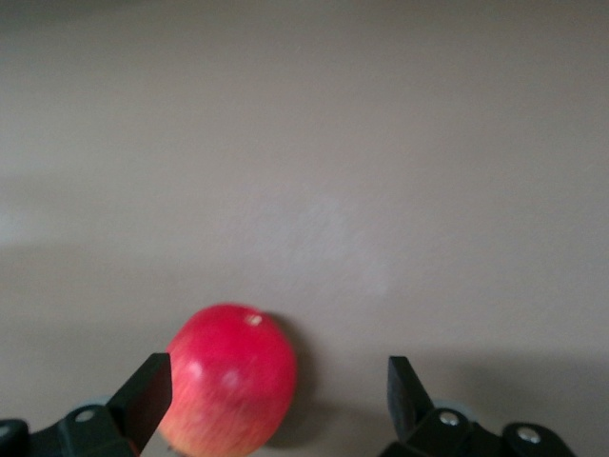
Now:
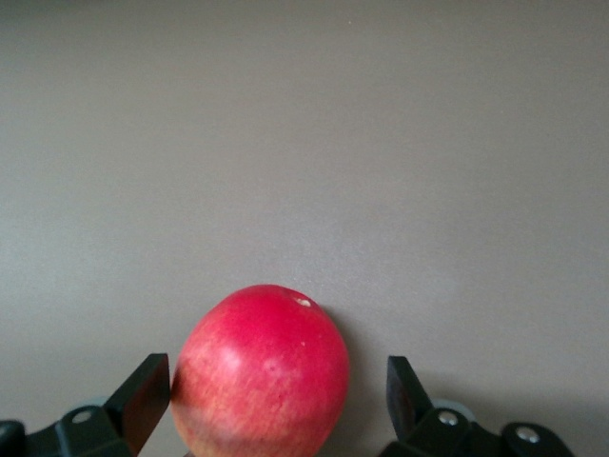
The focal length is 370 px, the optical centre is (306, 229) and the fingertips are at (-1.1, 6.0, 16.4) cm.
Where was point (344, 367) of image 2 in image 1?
[290, 368]
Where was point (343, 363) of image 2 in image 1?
[288, 366]
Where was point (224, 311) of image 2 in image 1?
[192, 335]
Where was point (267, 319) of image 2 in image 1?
[225, 340]
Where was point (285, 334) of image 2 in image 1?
[240, 351]
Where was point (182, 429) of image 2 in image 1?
[166, 430]
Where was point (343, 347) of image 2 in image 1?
[288, 352]
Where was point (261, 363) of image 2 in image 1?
[222, 377]
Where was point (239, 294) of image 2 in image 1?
[205, 317]
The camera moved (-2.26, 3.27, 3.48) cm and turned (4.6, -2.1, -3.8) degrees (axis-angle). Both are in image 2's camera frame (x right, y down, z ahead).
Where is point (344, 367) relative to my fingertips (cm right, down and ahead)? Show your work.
Match in image 1: (290, 368)
Lens distortion: small
Corrected for the turn = (290, 368) rotated by (-4.6, 2.1, 3.8) degrees = (293, 402)
Disparity in x = 293 - 344 = -51 px
Pixels from centre = 293 - 306 = -13 px
Depth = (focal length * move right - pixels from centre * move ahead) / disparity = (370 * (-2.26) - (-13) * 3.48) / (-51) = (-836.2 - (-45.24)) / (-51) = -790.96 / (-51) = 15.5 cm
Right of the camera = (x - centre x) * depth / focal length = (344 - 306) * 15.5 / 370 = 1.6 cm
Down from the camera = (y - centre y) * depth / focal length = (367 - 229) * 15.5 / 370 = 5.8 cm
From the fingertips = (right, down, depth) - fingertips = (1.6, 5.8, 15.5) - (-1.1, 6.0, 16.4) = (2.7, -0.2, -0.9) cm
Between the fingers? maybe
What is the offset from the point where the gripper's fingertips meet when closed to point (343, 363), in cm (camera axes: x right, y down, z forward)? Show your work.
Match in image 1: (288, 366)
Lens distortion: small
Corrected for the turn = (288, 366) rotated by (-4.6, 2.1, 3.8) degrees = (291, 400)
Disparity in x = 291 - 343 = -52 px
Pixels from centre = 291 - 306 = -15 px
Depth = (focal length * move right - pixels from centre * move ahead) / disparity = (370 * (-2.26) - (-15) * 3.48) / (-52) = (-836.2 - (-52.2)) / (-52) = -784 / (-52) = 15.1 cm
Right of the camera = (x - centre x) * depth / focal length = (343 - 306) * 15.1 / 370 = 1.5 cm
Down from the camera = (y - centre y) * depth / focal length = (363 - 229) * 15.1 / 370 = 5.5 cm
From the fingertips = (right, down, depth) - fingertips = (1.5, 5.5, 15.1) - (-1.1, 6.0, 16.4) = (2.6, -0.5, -1.3) cm
Between the fingers? maybe
